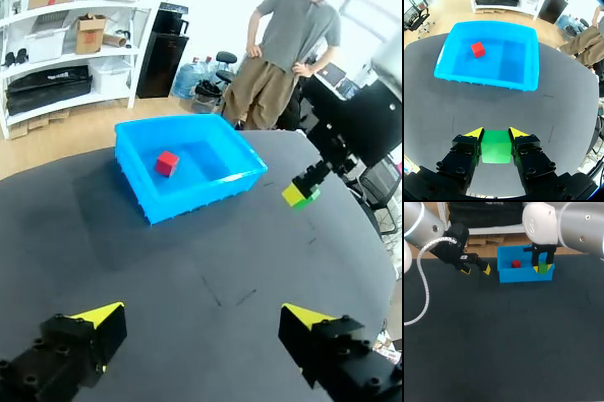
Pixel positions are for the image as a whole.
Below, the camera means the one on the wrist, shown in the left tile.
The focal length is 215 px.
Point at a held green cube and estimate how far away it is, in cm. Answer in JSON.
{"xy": [299, 204], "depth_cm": 24.2}
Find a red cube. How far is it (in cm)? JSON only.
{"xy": [167, 163], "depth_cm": 33.9}
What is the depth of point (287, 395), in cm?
24.1
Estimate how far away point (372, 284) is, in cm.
44.5
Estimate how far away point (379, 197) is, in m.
1.134
